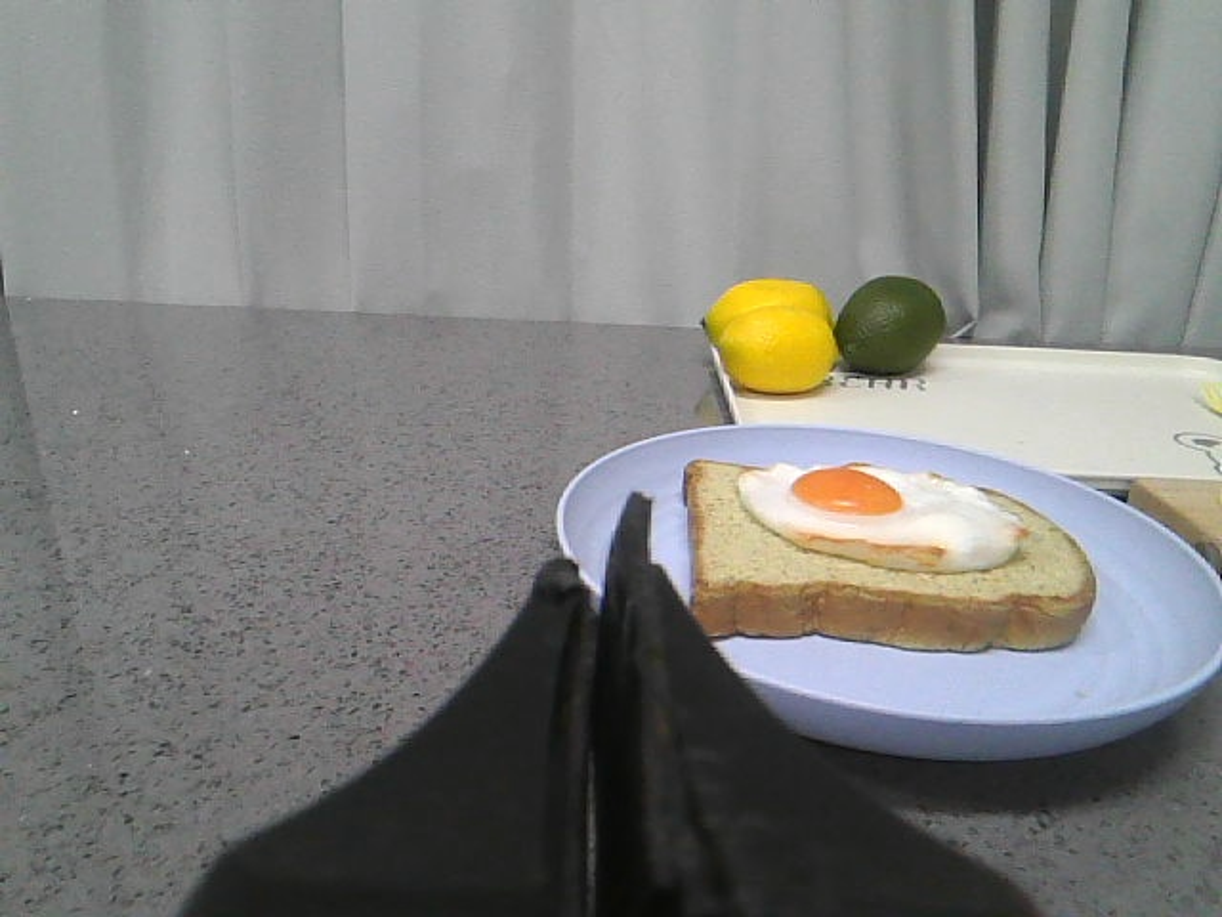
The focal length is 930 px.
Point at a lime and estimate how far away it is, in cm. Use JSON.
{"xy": [892, 323], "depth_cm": 62.3}
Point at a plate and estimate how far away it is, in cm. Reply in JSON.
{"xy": [1148, 648], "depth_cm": 30.6}
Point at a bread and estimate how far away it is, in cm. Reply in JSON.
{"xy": [757, 587], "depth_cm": 30.6}
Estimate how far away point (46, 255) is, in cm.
77.9
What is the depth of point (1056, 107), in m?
0.744
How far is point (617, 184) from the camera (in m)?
0.754
